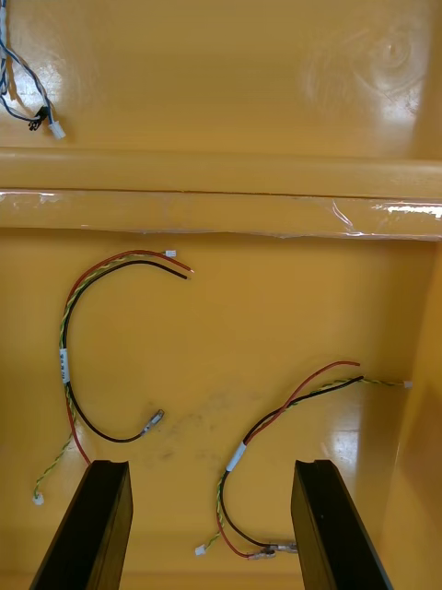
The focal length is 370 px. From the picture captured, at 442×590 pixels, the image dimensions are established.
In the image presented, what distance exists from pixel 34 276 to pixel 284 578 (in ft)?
0.956

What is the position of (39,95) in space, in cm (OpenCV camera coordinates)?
(-9.2, -10.6, 19.1)

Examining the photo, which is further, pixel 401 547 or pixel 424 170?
pixel 401 547

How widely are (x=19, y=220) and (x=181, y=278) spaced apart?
9.6cm

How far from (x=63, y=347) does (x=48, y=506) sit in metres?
0.129

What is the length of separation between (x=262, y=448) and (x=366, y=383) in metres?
0.083

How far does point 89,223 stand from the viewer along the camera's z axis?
5.81 inches

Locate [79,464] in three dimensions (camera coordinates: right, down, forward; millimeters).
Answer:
(-94, 119, 253)

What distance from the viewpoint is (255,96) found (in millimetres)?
193

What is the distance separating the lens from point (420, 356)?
233 millimetres

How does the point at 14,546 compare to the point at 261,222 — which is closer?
the point at 261,222

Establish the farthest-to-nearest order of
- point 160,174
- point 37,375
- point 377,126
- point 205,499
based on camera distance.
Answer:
point 205,499 > point 37,375 > point 377,126 > point 160,174

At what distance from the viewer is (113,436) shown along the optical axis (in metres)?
0.247

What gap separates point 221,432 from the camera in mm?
248

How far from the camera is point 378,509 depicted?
0.875 ft

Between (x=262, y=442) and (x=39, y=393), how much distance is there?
15.4 cm

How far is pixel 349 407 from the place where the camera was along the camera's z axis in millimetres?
244

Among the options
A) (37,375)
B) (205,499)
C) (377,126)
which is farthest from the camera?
(205,499)

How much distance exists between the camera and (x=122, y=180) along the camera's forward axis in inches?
5.64

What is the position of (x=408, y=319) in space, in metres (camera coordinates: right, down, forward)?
(0.123, 0.016, 0.228)

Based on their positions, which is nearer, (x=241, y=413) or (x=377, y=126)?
(x=377, y=126)

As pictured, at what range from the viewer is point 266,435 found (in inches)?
9.79

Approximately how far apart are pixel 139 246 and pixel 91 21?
116mm
